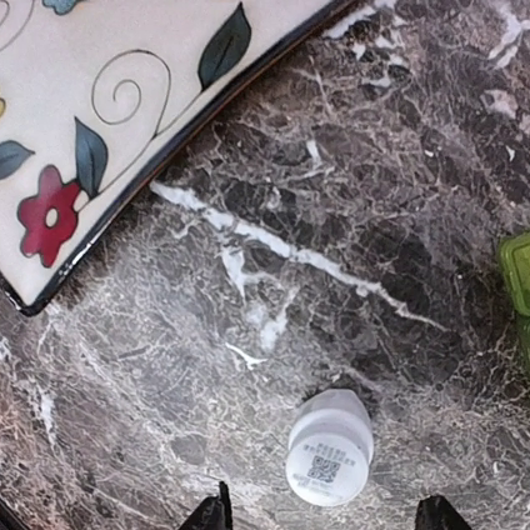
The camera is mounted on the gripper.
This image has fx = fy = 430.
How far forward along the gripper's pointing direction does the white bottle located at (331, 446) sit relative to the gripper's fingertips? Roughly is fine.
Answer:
3 centimeters
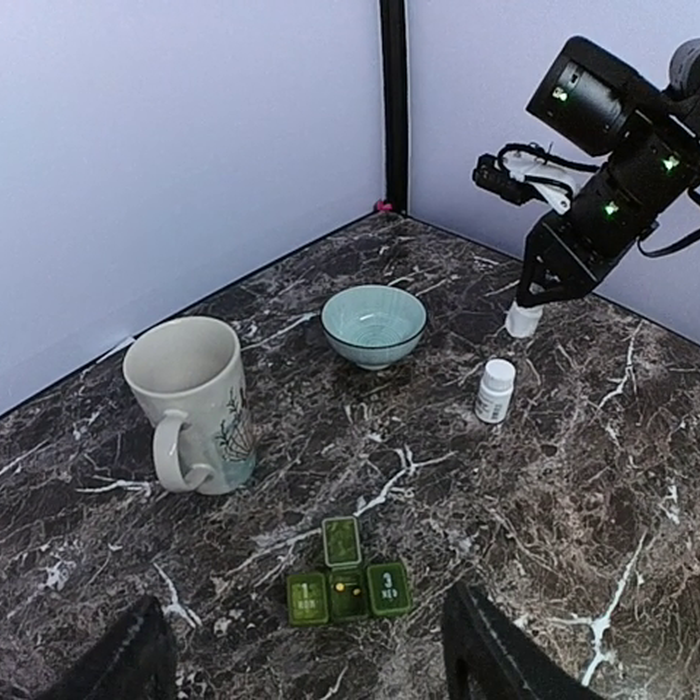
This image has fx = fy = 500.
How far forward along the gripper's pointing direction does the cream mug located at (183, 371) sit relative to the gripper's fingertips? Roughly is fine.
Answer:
31 centimeters
